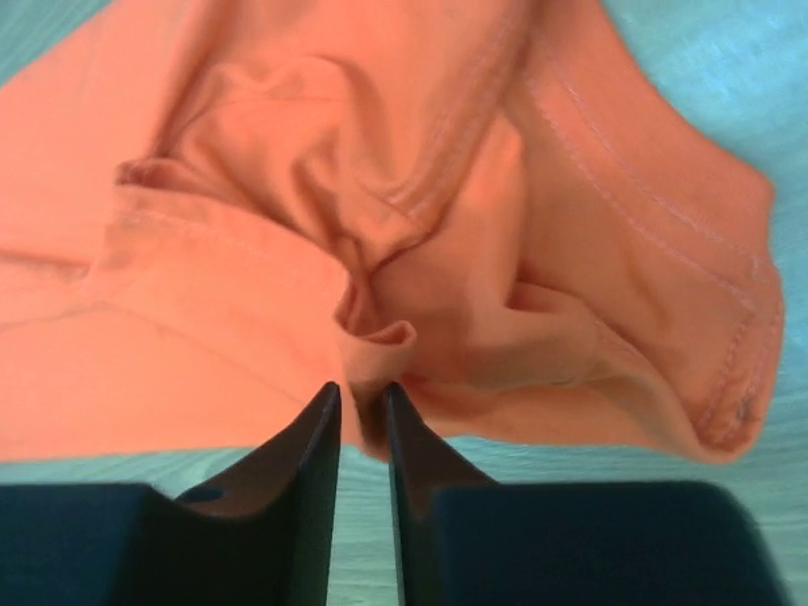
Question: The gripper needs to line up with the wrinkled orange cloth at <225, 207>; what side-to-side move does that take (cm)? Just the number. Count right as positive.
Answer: -4.7

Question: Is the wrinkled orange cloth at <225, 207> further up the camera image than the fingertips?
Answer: yes

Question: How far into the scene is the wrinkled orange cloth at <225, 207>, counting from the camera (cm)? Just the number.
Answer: 18.0

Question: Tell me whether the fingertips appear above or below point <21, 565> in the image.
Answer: above

